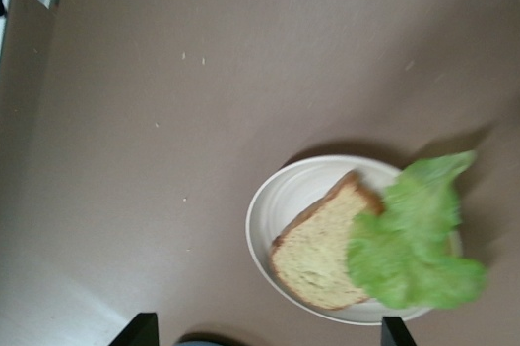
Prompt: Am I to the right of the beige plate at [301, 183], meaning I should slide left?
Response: no

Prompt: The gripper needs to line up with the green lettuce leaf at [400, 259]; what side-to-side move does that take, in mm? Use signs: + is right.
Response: 97

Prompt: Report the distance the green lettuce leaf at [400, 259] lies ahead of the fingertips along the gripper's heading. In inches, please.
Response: 6.0

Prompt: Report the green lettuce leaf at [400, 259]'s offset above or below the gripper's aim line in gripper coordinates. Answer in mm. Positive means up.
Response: -20

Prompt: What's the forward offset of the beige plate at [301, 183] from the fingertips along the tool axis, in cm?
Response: 19.7

